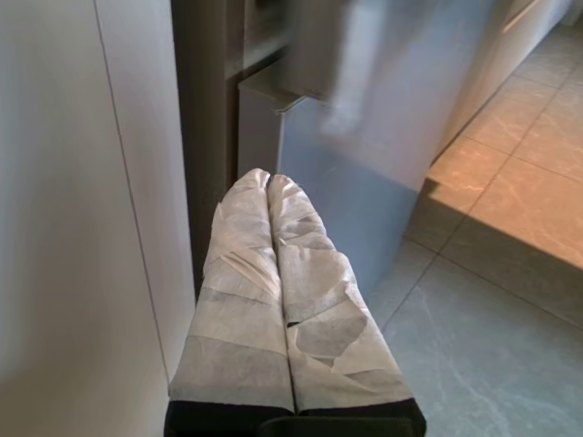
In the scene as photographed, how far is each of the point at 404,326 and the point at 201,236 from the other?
80.7 centimetres

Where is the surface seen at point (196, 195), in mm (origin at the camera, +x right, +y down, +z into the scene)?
(-102, -24, 485)

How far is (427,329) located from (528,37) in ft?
4.063

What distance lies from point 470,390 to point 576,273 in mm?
502

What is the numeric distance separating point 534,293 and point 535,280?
46 millimetres

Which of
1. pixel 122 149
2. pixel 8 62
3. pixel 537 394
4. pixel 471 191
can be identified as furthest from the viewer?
pixel 471 191

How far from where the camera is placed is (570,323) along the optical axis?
124.7cm

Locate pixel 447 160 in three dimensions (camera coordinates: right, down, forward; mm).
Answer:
(502, -190, 1631)

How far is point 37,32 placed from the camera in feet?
0.798

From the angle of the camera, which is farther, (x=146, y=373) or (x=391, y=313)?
(x=391, y=313)

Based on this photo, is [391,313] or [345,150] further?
[391,313]

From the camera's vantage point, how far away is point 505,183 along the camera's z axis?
5.222 feet

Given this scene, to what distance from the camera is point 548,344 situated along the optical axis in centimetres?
120.1

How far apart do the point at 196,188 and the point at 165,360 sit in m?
0.254

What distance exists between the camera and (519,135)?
177.9 centimetres

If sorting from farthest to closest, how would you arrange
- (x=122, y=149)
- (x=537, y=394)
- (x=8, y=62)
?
1. (x=537, y=394)
2. (x=122, y=149)
3. (x=8, y=62)

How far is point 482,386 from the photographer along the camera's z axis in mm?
1105

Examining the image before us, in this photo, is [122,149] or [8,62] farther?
[122,149]

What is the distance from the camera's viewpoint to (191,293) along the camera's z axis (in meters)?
0.564

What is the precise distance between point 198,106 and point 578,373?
1127 millimetres

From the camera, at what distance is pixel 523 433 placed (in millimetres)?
1043

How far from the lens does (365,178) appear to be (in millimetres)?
684

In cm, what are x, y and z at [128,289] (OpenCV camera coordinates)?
(-16.0, 6.9, 44.1)
